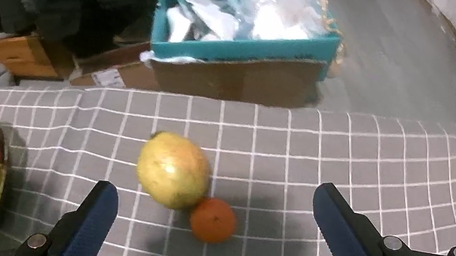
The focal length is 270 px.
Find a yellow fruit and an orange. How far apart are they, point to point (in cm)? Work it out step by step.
Yellow fruit: pixel (172, 167), depth ≈ 24.3 cm
Orange: pixel (213, 221), depth ≈ 23.6 cm
Gap across the image ≈ 6.2 cm
Depth gap = 24.3 − 23.6 = 0.7 cm
Distance = √(gap across the image² + depth gap²) = √(6.2² + 0.7²) = 6.2 cm
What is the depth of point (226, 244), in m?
0.261
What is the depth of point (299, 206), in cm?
28.0
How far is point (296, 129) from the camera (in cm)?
31.5
